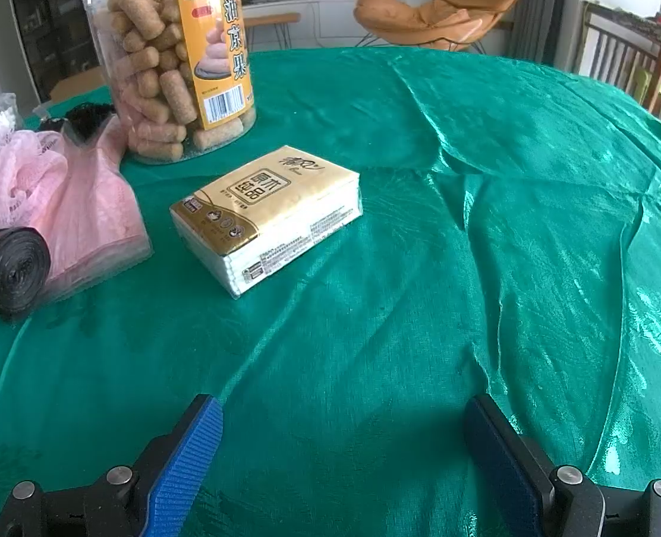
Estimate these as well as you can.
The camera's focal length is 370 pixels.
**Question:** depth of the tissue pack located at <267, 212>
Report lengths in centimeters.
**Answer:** Roughly 15.3 cm.

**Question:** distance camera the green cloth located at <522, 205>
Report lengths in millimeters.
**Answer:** 195 mm from the camera.

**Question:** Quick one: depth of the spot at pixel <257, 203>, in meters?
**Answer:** Roughly 0.158 m.

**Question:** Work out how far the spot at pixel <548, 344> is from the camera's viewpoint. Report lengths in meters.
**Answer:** Roughly 0.131 m from the viewpoint.

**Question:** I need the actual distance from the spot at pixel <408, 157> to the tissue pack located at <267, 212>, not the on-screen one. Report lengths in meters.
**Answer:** Looks like 0.121 m.

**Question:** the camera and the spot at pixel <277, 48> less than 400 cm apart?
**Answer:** yep

